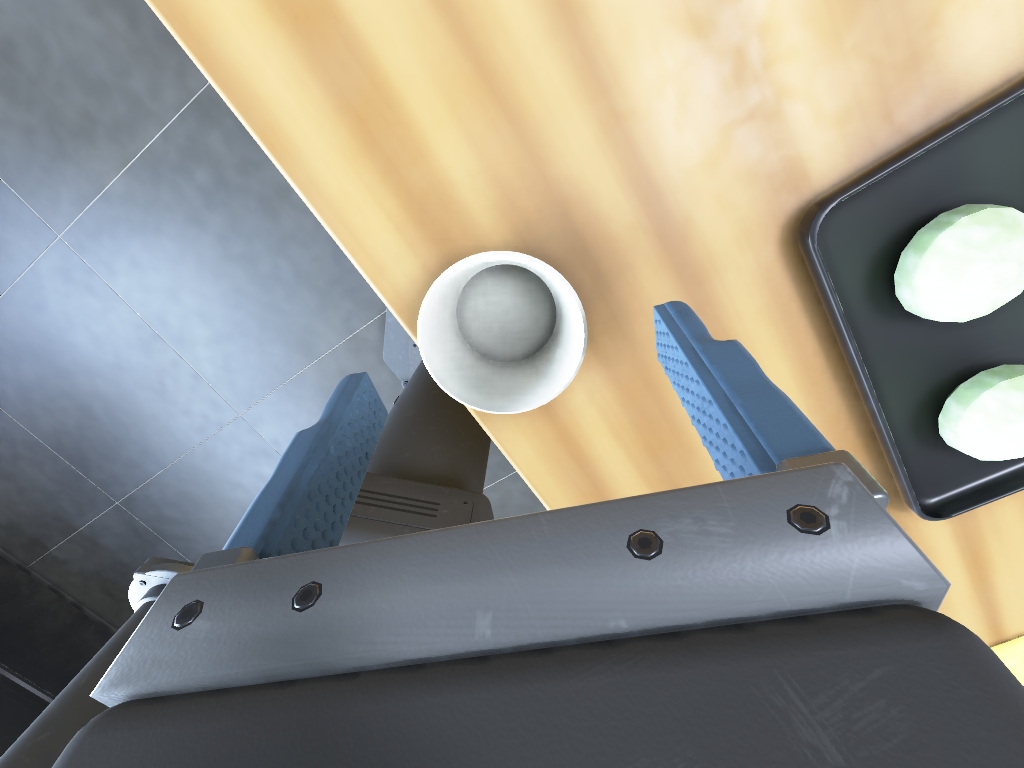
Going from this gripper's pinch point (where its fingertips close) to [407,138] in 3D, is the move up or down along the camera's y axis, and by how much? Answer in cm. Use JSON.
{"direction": "up", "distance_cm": 10.0}

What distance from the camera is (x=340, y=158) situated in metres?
0.20

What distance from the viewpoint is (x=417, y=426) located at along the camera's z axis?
56.9cm

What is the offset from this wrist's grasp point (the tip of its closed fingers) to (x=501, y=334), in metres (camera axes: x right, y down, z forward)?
(-0.005, -0.018, 0.071)

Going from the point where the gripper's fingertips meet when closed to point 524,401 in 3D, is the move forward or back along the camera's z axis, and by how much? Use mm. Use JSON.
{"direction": "forward", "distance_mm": 48}

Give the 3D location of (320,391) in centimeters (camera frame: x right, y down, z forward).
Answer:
(-54.3, 2.1, 125.8)

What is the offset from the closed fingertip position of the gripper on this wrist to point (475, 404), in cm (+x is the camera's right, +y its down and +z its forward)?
(-1.6, 1.6, 4.6)

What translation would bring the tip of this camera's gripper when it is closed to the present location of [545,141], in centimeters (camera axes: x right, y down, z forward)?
(1.5, -9.8, 3.8)

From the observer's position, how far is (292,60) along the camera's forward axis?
0.603ft

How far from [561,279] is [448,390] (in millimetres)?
69

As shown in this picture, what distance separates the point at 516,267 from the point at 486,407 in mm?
69

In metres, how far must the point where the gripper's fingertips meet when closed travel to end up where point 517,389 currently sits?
0.06

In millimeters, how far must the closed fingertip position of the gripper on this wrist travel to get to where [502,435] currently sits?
106

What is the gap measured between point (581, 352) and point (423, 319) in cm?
6.8

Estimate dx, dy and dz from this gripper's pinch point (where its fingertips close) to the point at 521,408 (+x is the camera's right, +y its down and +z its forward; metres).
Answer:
(0.005, 0.018, 0.046)

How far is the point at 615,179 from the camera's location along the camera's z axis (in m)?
0.20

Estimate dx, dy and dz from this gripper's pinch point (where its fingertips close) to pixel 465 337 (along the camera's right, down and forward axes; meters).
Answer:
(-0.023, -0.017, 0.073)

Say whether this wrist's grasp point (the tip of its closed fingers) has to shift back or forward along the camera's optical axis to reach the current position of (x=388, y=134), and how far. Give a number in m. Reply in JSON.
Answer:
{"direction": "forward", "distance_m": 0.039}

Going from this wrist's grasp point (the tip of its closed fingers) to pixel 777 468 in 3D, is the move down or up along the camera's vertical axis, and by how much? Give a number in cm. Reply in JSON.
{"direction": "down", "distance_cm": 2.2}

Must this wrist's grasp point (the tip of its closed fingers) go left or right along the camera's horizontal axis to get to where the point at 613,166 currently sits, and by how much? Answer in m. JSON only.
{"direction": "right", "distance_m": 0.045}
